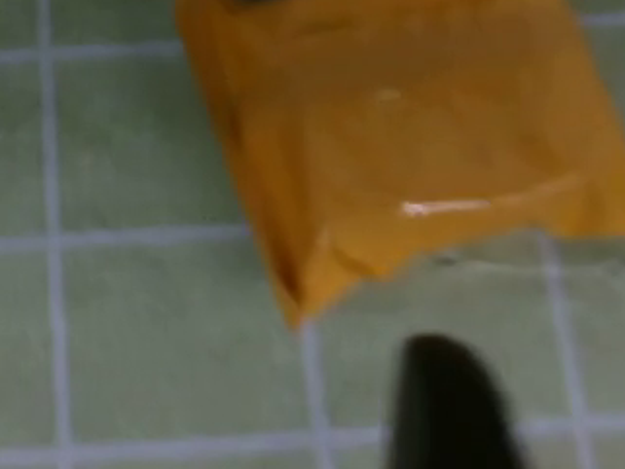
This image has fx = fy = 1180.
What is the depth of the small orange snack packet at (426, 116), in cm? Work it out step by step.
Real span ≈ 7.2 cm
Edge pixels: (231, 173), (596, 68)
Span in pixels = √((596 - 231)² + (173 - 68)²) = 380 px
Depth = focal length × real span / span in pixels = 1180 × 7.2 / 380 = 22.4 cm
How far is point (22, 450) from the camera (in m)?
0.22
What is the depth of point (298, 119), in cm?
21.8
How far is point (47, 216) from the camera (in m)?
0.23
